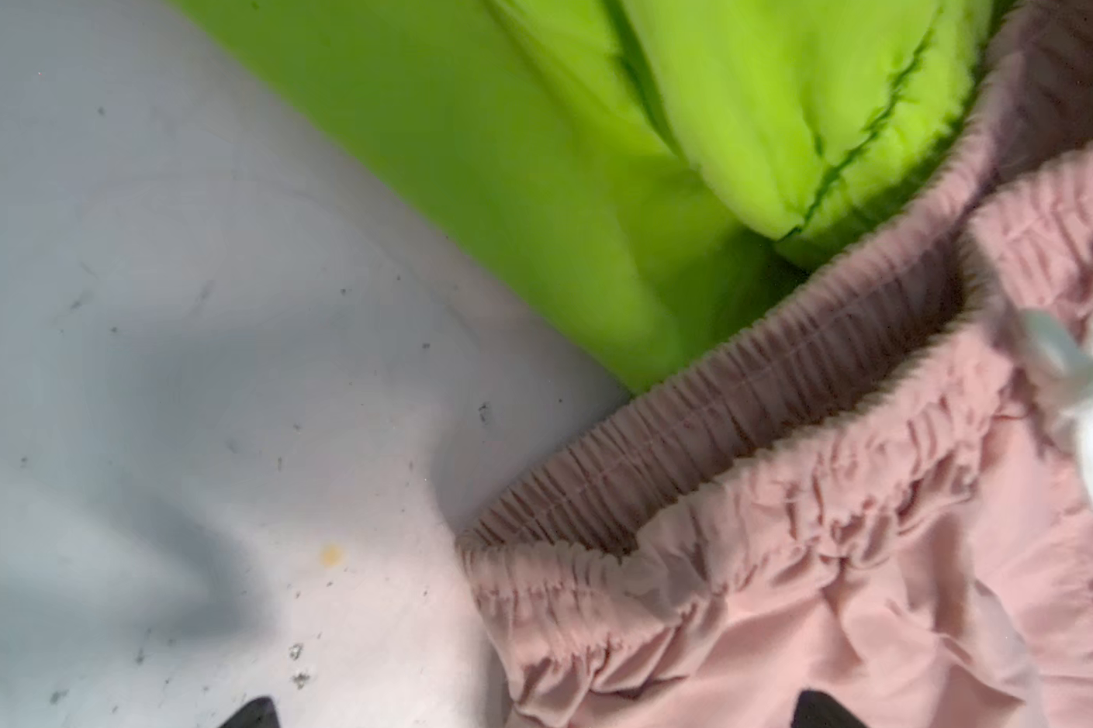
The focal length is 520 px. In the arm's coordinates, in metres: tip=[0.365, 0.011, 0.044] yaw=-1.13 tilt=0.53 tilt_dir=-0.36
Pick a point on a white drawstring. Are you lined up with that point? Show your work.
White drawstring: pixel (1068, 370)
Where the gripper would land: (486, 640)
Offset right in the picture ≈ 0.103 m
Offset up in the picture ≈ 0.056 m
Picture right, in the arm's axes = (cos(yaw), sin(yaw)) = (cos(-1.13), sin(-1.13)) = (0.427, -0.904)
Picture up, in the arm's axes = (-sin(yaw), cos(yaw)) = (0.904, 0.427)
Move = offset right × picture right + offset up × picture up = 0.103 × (0.427, -0.904) + 0.056 × (0.904, 0.427) = (0.095, -0.069) m
Target = tip + move = (0.365, 0.011) + (0.095, -0.069) = (0.460, -0.058) m
Distance to move = √(0.095² + (-0.069)²) = 0.117 m
Lined up (within 0.02 m)? 0.117 ≥ 0.02, so no
